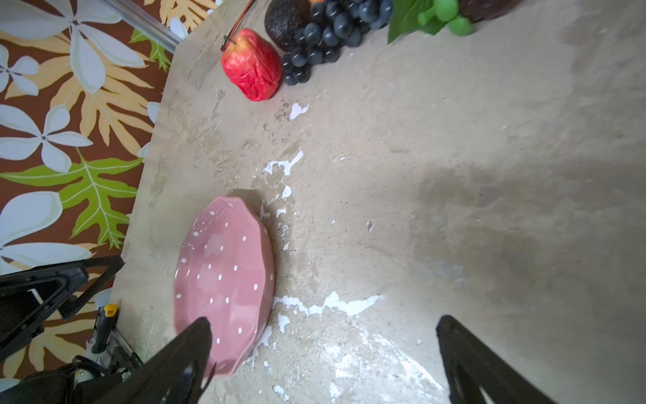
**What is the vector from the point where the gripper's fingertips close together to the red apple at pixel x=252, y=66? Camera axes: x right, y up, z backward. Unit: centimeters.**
(-8.3, 20.1, -17.5)

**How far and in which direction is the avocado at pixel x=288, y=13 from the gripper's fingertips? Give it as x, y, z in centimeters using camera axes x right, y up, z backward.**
(-3.8, 24.5, -15.6)

